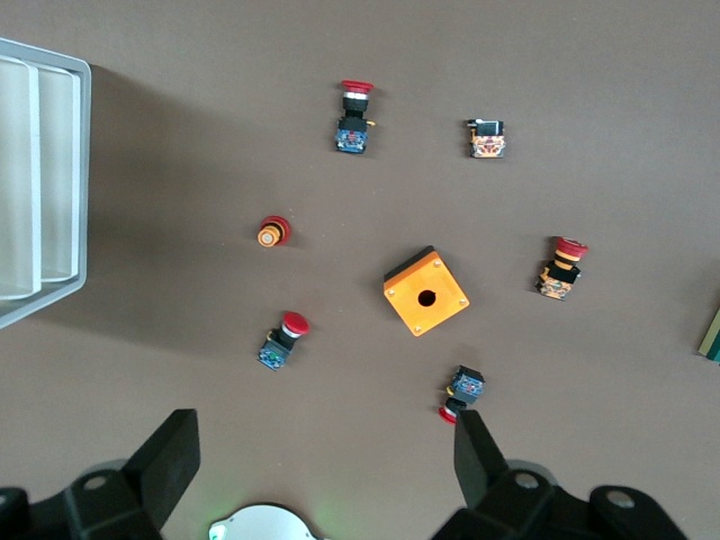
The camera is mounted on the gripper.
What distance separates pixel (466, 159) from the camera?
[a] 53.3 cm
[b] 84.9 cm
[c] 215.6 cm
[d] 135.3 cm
a
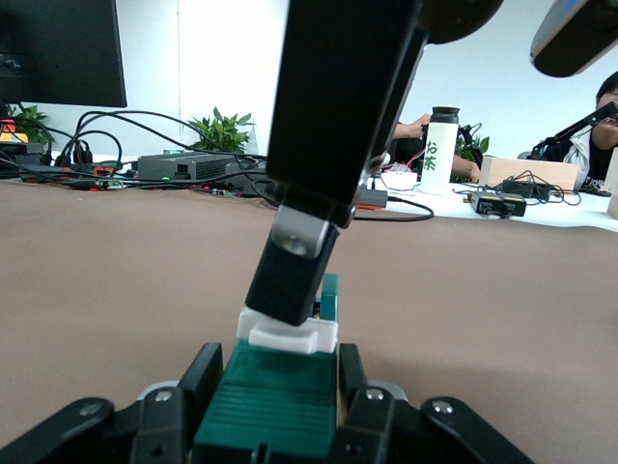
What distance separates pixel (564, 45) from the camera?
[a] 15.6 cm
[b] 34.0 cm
a
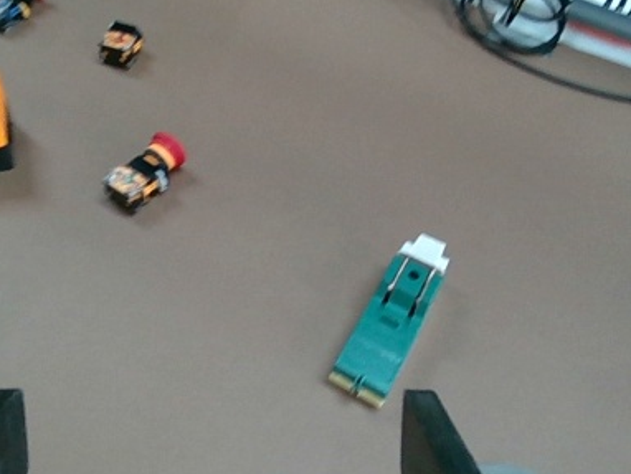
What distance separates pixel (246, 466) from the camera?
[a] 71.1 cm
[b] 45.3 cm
b
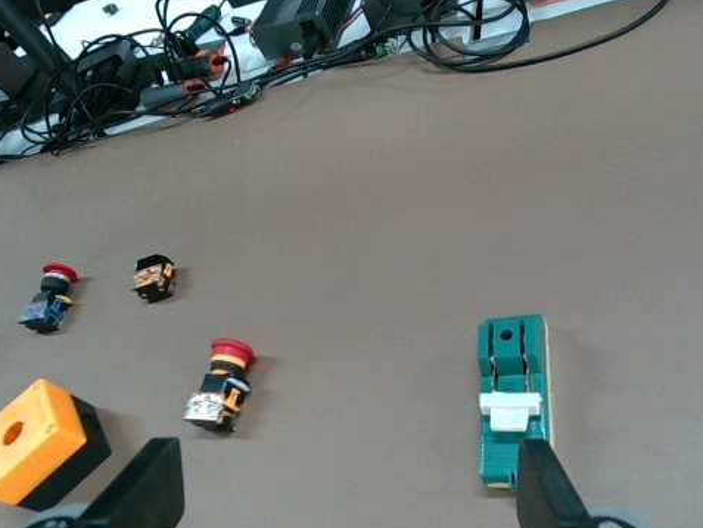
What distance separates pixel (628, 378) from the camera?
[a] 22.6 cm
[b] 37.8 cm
b
